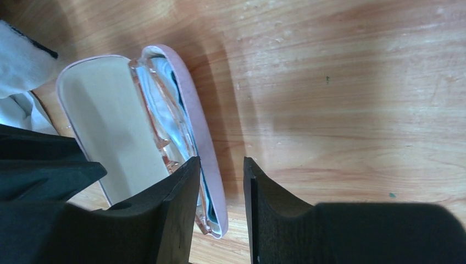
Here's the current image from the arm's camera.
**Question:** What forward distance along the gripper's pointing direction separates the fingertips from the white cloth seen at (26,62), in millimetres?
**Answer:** 98 millimetres.

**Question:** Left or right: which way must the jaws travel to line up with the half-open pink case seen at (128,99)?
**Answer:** Left.

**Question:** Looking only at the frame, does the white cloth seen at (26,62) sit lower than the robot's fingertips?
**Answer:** No.

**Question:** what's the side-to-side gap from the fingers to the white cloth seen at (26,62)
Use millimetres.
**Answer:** Left by 176 millimetres.

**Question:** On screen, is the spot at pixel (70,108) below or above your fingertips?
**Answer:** Above.

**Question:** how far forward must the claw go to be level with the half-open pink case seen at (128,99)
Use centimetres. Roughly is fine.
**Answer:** 6 centimetres.

